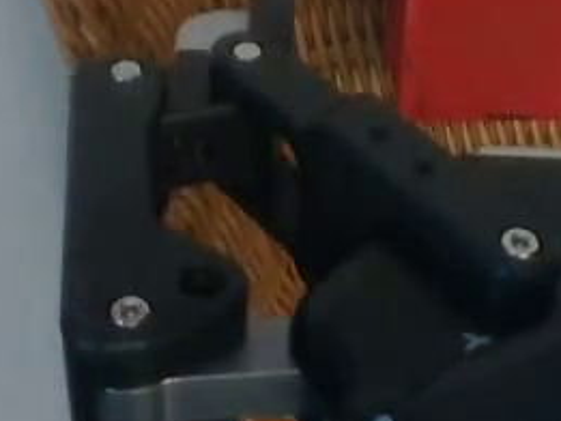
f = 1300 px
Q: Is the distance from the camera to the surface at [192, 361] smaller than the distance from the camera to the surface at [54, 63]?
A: Yes.
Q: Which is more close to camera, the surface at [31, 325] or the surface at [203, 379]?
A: surface at [203, 379]
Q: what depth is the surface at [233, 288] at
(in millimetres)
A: 147
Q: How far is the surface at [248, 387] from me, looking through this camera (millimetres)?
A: 145
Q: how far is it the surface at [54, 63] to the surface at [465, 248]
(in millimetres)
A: 302
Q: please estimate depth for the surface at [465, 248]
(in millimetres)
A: 135
